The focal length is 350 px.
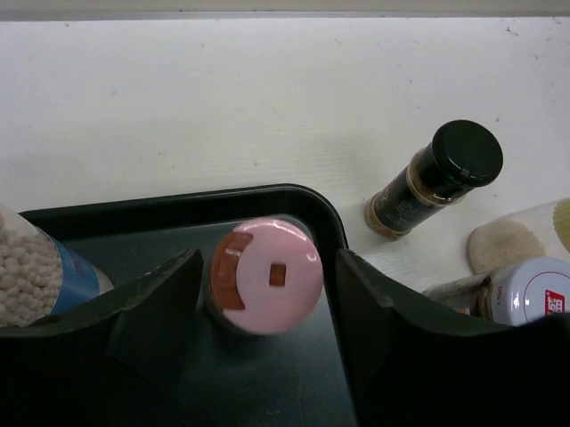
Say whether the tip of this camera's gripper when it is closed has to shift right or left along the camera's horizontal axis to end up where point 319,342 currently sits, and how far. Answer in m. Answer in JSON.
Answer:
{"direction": "right", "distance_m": 0.033}

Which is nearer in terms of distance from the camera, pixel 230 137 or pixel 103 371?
pixel 103 371

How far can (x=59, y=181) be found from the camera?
25.1cm

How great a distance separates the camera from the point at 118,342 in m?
0.079

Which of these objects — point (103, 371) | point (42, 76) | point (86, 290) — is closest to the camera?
point (103, 371)

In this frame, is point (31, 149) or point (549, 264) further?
point (31, 149)

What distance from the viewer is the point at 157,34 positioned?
1.030 feet

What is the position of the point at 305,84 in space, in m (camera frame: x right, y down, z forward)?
(0.026, -0.125, 0.322)

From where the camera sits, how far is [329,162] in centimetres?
29.6

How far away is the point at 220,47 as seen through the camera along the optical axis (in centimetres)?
32.0

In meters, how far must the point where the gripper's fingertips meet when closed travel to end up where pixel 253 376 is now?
0.118

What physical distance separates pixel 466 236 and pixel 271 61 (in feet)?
0.768

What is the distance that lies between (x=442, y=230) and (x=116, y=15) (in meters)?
0.352

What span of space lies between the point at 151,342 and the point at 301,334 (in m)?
0.160

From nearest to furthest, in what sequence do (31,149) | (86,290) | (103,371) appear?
(103,371) → (86,290) → (31,149)

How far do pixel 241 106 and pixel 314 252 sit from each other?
7.59 inches

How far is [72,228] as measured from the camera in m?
0.229

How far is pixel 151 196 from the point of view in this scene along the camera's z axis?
0.851 ft

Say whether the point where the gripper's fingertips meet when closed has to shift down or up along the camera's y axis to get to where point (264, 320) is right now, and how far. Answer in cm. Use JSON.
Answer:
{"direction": "down", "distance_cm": 2.5}

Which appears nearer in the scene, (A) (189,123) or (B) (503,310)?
(B) (503,310)

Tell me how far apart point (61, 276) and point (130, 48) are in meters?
0.240

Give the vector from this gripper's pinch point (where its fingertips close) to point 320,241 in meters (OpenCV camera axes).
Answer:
(0.036, 0.001, 0.113)

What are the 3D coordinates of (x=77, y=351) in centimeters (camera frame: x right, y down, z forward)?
(-3.7, 2.5, 6.3)

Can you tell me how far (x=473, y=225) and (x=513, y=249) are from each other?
0.177 ft

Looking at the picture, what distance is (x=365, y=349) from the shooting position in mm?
98

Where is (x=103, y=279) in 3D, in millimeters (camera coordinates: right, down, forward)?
(-106, 37, 210)

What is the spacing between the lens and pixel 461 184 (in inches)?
7.51
